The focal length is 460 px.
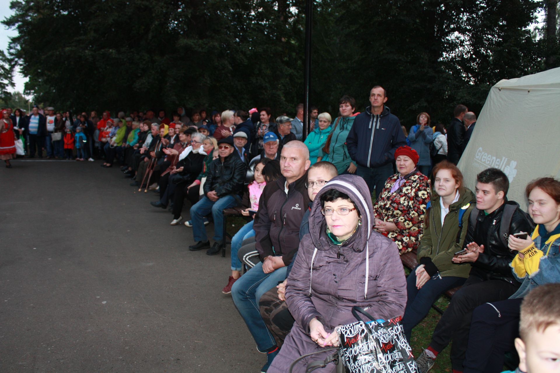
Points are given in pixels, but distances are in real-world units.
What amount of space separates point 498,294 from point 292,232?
5.81 feet

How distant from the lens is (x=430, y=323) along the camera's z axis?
4625 millimetres

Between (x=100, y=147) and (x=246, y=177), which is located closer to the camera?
(x=246, y=177)

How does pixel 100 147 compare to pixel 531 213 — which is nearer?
pixel 531 213

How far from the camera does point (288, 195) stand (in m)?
4.34

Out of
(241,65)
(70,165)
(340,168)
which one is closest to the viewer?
(340,168)

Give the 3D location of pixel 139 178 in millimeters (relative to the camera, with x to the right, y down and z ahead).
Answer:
(-3729, -213, 12133)

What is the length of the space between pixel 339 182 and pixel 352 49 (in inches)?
1144

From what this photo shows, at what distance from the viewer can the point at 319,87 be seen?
92.3ft

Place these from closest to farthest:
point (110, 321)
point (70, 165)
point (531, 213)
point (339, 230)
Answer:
1. point (339, 230)
2. point (531, 213)
3. point (110, 321)
4. point (70, 165)

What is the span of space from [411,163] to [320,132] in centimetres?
343

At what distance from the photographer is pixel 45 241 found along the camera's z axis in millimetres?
7082

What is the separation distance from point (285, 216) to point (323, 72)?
1021 inches

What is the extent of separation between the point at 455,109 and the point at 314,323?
28.5 feet

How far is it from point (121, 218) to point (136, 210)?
746 mm

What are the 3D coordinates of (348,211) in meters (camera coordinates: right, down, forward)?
(0.42, 0.15, 2.77)

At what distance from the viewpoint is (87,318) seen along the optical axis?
4.52 metres

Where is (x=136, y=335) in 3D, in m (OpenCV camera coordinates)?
(-1.32, 1.38, 4.22)

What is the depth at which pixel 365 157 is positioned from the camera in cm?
672

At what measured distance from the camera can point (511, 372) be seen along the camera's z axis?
2.09m

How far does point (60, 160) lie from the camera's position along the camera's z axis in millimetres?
17172

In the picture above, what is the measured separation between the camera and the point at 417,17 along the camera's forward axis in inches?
852

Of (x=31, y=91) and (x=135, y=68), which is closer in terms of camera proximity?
(x=135, y=68)
